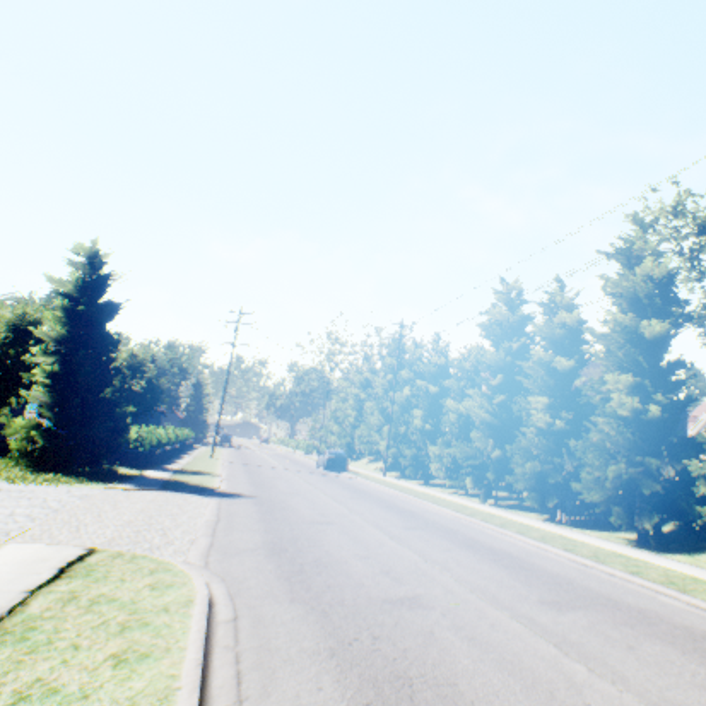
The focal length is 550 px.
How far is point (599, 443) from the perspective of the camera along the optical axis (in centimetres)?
1940

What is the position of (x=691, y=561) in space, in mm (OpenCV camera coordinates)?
(9563, 5851, 14852)

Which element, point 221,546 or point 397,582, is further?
point 221,546

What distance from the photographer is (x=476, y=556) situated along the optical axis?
44.0ft

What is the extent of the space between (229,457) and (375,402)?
1367 cm

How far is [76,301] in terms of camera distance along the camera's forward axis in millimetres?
26391

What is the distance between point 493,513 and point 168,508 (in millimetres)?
12666

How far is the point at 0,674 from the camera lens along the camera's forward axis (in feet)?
18.2

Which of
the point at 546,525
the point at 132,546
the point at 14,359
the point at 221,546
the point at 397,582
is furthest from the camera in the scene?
the point at 14,359

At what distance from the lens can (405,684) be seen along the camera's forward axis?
599 cm

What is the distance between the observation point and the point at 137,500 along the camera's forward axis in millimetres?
17895

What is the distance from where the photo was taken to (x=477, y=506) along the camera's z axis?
25143 mm

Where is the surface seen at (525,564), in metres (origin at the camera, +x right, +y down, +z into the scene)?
(4.11, 4.90, 12.88)

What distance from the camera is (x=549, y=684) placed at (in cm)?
614

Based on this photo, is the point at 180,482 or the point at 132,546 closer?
the point at 132,546

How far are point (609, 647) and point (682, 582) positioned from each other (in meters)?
5.83

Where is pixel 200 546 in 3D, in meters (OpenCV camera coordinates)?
(-2.93, 3.81, 12.04)

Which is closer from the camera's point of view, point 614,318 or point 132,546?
point 132,546

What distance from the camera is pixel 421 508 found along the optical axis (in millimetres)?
23321

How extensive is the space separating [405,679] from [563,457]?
19393 mm

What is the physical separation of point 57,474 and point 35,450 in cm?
204

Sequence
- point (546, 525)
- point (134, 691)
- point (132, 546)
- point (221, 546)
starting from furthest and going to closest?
point (546, 525), point (221, 546), point (132, 546), point (134, 691)

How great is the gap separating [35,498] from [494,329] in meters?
21.4
